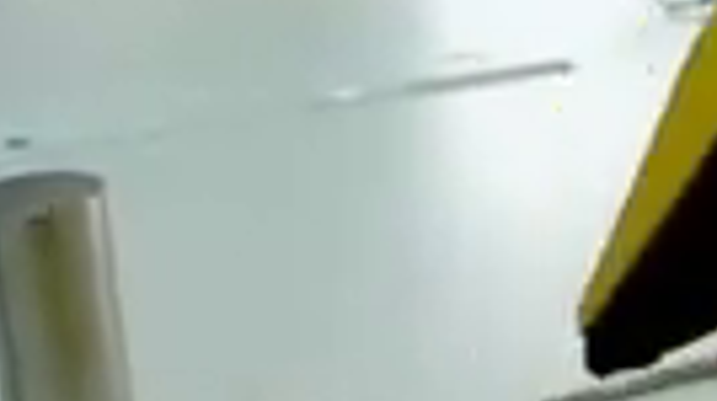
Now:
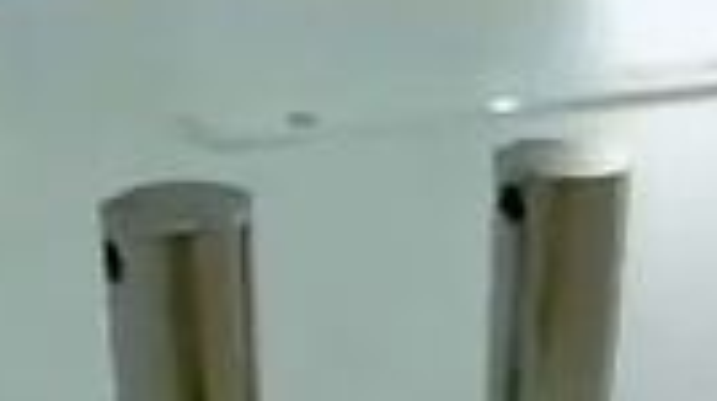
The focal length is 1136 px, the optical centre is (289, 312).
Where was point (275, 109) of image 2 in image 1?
[4, 131]
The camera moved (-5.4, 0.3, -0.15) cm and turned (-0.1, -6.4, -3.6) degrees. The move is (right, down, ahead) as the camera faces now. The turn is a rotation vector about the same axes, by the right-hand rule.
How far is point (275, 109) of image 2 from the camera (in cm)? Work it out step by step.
In image 1: (4, 131)
Lens distortion: too large to triangulate
Depth ~ 45.4 cm
